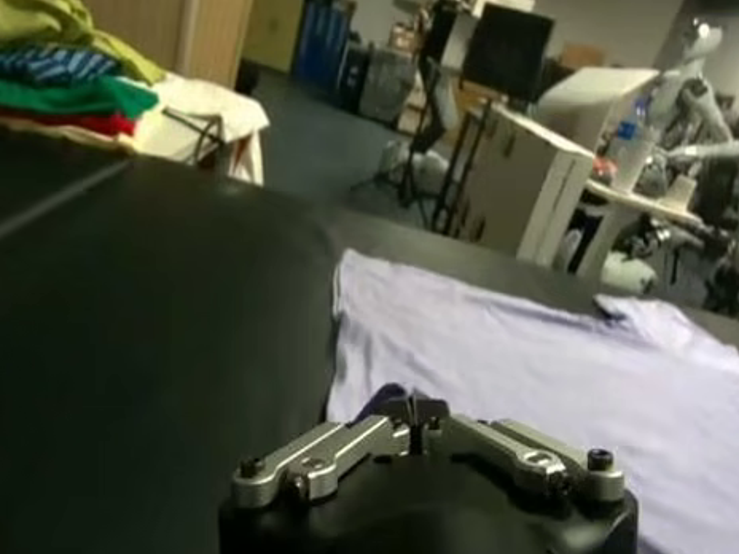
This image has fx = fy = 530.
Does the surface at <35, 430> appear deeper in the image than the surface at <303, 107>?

No.

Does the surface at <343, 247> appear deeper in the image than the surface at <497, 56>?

No.

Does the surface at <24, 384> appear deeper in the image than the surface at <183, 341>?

No.

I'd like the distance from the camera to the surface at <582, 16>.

About 5768 mm from the camera.

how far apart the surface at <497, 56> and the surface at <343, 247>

I get 1859 mm.

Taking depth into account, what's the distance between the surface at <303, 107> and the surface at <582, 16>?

It comes to 3295 mm.

